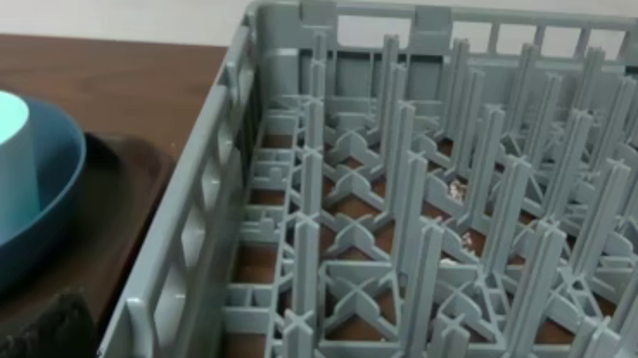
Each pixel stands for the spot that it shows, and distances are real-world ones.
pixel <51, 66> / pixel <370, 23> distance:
32 centimetres
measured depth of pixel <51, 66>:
56 centimetres
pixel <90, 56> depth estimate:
58 centimetres
